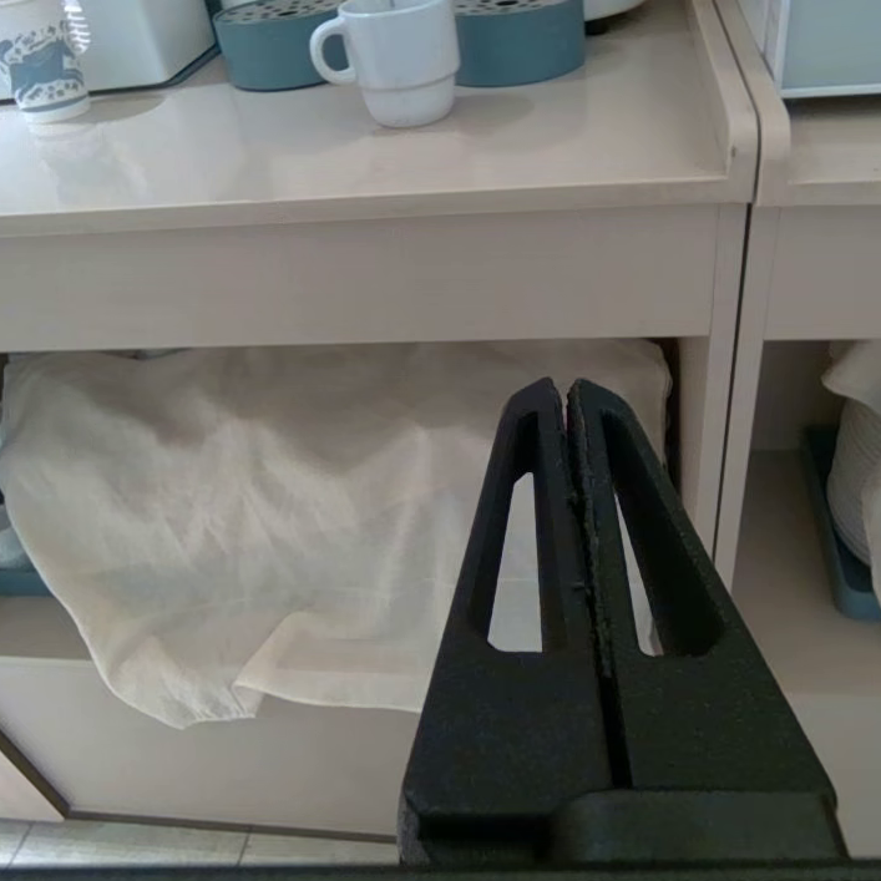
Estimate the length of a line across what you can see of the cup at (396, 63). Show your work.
True size ≈ 9.4 cm
Edge pixels: (313, 63), (459, 63)
Size in pixels = 459 - 313 = 146 px
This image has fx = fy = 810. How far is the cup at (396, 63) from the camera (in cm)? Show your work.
Distance = focal length * true size / size in pixels = 810 * 9.4 / 146 = 52.2 cm
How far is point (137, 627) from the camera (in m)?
0.837
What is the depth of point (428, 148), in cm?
51.2
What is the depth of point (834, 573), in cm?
80.8
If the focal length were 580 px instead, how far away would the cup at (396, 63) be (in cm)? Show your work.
Distance = focal length * true size / size in pixels = 580 * 9.4 / 146 = 37.3 cm
